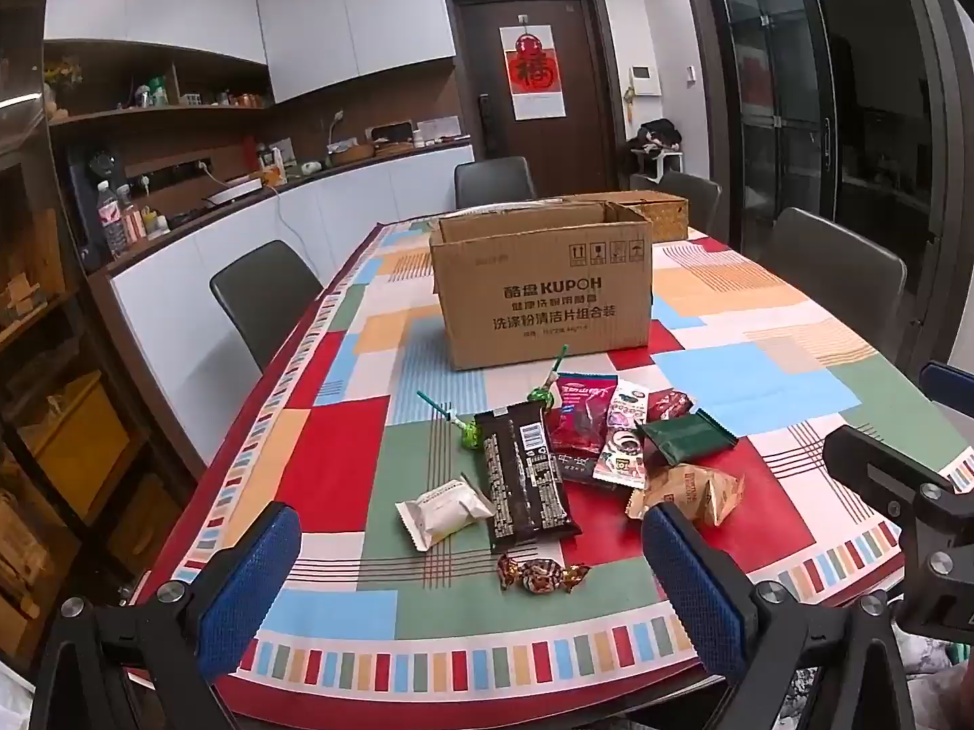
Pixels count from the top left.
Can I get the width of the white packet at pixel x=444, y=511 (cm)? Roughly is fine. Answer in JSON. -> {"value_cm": 3}
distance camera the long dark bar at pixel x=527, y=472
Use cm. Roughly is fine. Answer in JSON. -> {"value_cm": 30}
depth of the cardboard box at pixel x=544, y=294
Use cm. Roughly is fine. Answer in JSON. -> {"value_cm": 41}
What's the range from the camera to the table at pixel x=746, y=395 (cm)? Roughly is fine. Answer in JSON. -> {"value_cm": 35}
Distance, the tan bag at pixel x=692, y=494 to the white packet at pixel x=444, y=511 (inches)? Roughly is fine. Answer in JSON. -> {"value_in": 7}
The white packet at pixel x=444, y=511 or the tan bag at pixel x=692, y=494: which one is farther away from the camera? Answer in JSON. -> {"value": "white packet"}
